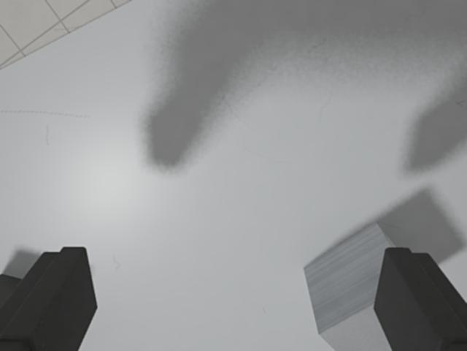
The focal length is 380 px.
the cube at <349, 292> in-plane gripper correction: Right 4.6 cm and down 2.5 cm
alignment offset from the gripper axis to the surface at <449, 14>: Right 7.6 cm and up 7.6 cm
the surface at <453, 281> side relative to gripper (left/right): Right
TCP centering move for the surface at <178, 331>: Left 3.0 cm and down 8.0 cm
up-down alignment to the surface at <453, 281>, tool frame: Down 4.4 cm
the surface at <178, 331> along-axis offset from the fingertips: 5.3 cm
